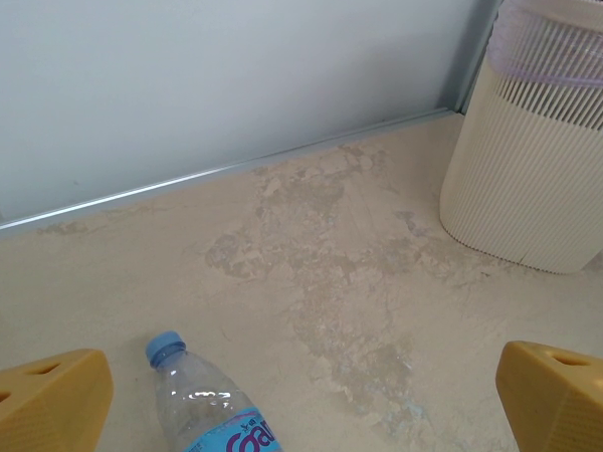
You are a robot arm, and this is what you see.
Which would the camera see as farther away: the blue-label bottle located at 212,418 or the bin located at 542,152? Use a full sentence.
Between the bin located at 542,152 and the blue-label bottle located at 212,418, the one that lies farther from the camera is the bin.

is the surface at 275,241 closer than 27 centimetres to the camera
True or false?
false

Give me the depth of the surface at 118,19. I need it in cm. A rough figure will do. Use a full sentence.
Along the camera's viewing axis, the surface at 118,19 is 47 centimetres out.

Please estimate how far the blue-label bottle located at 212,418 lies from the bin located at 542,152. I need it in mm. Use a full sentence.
The distance of the blue-label bottle located at 212,418 from the bin located at 542,152 is about 413 millimetres.

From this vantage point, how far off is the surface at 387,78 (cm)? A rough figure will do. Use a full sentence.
From the viewpoint of this photo, the surface at 387,78 is 79 centimetres away.

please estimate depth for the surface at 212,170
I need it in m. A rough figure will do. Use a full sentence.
The estimated depth of the surface at 212,170 from the camera is 0.61 metres.

